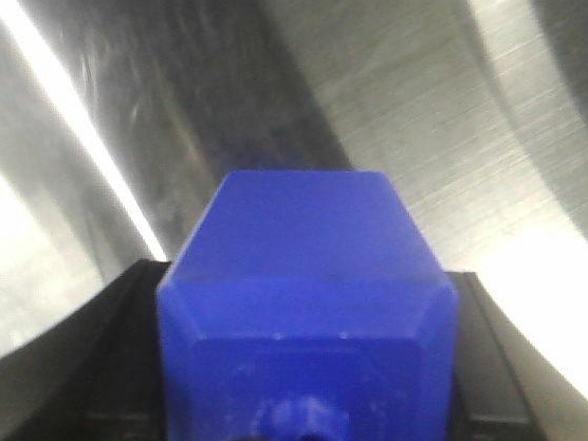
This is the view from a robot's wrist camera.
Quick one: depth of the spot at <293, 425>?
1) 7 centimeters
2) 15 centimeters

1

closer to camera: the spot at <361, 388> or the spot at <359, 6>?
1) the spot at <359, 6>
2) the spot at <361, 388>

2

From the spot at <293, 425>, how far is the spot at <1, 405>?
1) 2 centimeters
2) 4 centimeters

2

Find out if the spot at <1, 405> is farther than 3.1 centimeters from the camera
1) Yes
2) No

1

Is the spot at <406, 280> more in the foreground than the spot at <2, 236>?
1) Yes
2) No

1

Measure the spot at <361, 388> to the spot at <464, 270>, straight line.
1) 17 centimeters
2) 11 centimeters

1

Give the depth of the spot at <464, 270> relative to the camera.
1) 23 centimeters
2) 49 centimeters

1

